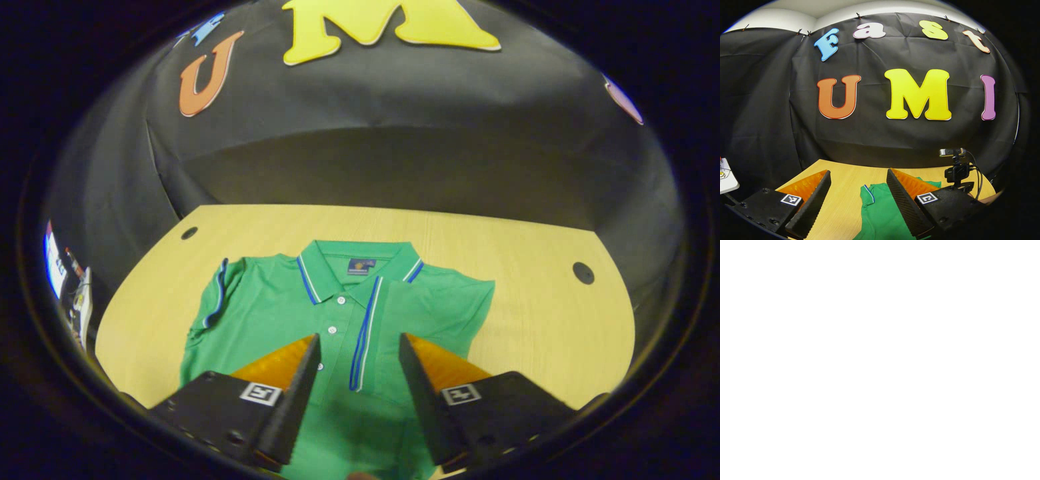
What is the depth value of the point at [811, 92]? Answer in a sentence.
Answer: The distance from the camera to the point at [811, 92] is 21.3 in.
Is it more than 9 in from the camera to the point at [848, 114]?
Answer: yes
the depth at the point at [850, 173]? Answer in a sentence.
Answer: Relative to the camera, the point at [850, 173] sits at a depth of 18.6 in.
